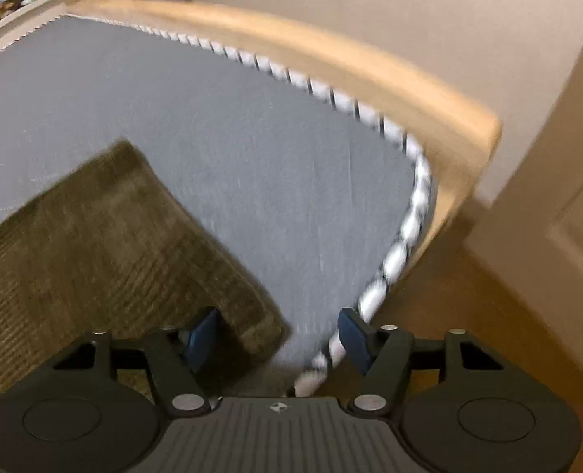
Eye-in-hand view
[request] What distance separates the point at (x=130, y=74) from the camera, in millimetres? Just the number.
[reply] 422
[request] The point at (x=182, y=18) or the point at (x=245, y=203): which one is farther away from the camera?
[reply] point at (x=182, y=18)
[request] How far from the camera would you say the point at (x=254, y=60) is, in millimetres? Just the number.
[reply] 412
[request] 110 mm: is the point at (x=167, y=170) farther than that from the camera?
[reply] Yes
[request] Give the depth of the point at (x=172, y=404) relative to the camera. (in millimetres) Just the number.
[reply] 54
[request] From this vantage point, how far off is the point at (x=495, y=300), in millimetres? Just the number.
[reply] 626
